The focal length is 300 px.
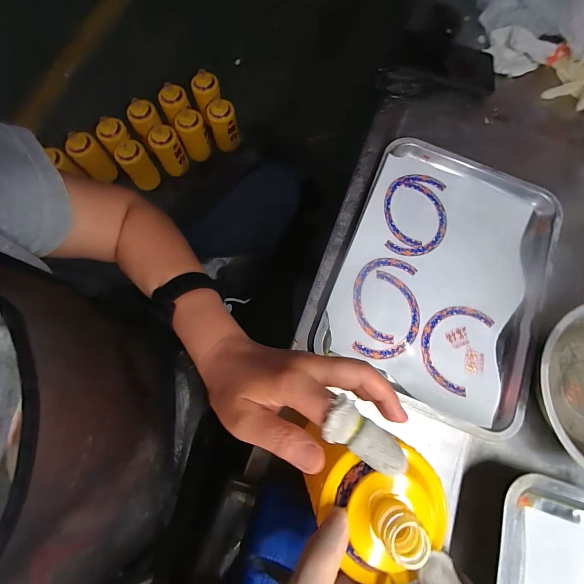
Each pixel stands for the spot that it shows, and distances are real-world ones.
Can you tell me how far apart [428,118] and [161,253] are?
455 mm

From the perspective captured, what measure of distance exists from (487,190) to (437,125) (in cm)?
13.5

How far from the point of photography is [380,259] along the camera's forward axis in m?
0.408

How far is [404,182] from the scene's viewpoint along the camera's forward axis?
17.45 inches

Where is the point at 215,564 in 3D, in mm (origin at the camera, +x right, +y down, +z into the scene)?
(-78, 277, 308)

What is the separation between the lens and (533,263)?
0.415m

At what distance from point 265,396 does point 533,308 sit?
391 mm

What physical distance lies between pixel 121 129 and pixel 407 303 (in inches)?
42.50

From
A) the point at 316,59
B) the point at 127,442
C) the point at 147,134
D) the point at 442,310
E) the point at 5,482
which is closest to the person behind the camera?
the point at 5,482

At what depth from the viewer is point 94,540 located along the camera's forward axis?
22.5 centimetres

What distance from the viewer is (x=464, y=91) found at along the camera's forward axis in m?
0.497

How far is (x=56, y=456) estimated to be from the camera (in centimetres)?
16.7

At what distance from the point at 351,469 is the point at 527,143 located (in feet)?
1.856

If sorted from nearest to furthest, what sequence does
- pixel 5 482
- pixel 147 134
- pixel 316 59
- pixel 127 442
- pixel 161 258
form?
pixel 5 482
pixel 127 442
pixel 161 258
pixel 147 134
pixel 316 59

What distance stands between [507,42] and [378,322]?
0.541 meters

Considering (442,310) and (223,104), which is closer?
(442,310)

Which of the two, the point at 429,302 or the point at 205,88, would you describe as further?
the point at 205,88

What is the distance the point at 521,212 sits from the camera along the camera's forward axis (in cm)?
42.9

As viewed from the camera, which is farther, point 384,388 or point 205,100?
point 205,100

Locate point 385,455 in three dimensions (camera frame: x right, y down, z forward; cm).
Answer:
(6.0, 10.4, 19.4)

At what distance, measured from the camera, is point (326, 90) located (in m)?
1.747

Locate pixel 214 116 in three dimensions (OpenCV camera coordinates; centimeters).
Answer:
(-26.6, -60.1, 103.8)

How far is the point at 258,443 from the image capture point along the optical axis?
20.5cm
